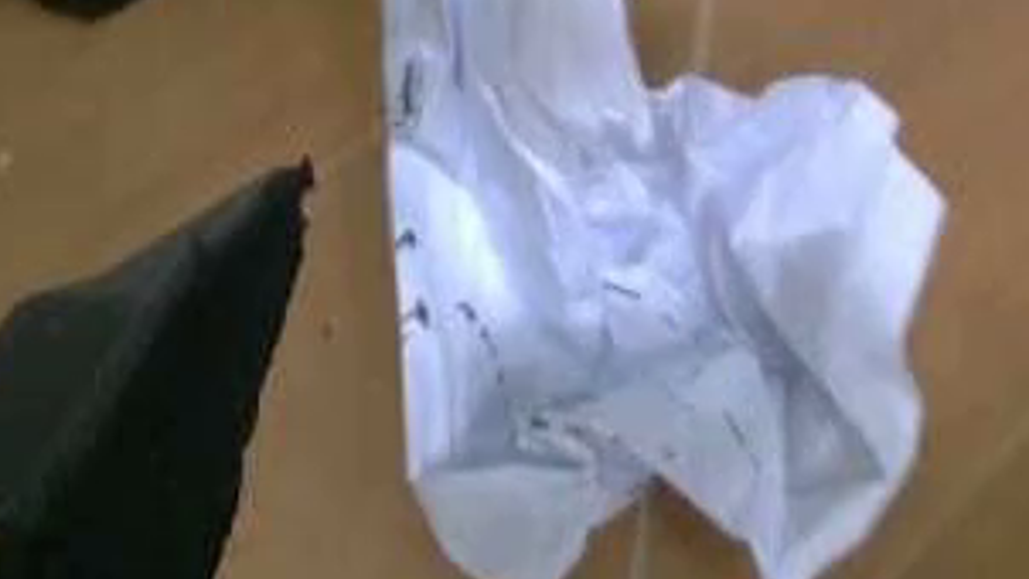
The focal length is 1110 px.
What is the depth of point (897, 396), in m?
0.243
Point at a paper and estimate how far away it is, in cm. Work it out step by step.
Location: (662, 284)
Endpoints: (394, 229), (931, 185)
Span in the image = sqrt((931 - 394)^2 + (229 - 185)^2) = 539 px
True span ≈ 12.6 cm
Distance = focal length * true span / span in the image = 1110 * 12.6 / 539 = 25.9 cm
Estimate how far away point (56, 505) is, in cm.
7.5
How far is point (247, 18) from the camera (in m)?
0.302
